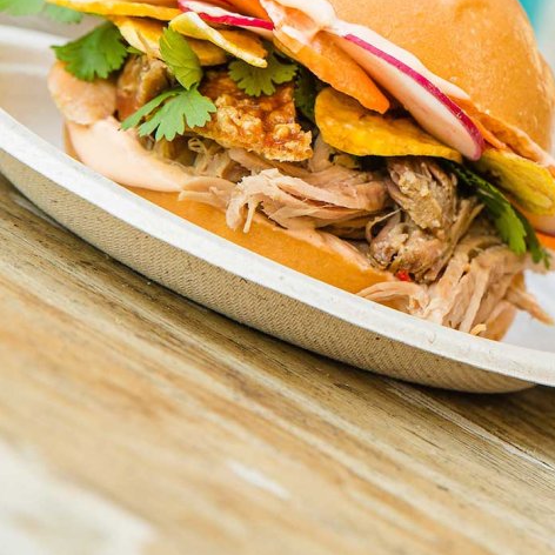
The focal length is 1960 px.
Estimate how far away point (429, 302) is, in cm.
50.3
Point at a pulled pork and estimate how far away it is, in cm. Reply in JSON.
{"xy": [342, 204], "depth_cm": 49.5}
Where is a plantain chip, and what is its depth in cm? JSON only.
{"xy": [373, 131], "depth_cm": 48.9}
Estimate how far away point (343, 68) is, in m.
0.486
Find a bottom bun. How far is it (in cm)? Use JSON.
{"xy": [275, 242], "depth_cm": 49.3}
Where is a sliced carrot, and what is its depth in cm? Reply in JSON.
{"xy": [307, 55], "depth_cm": 48.2}
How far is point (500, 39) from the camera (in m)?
0.529
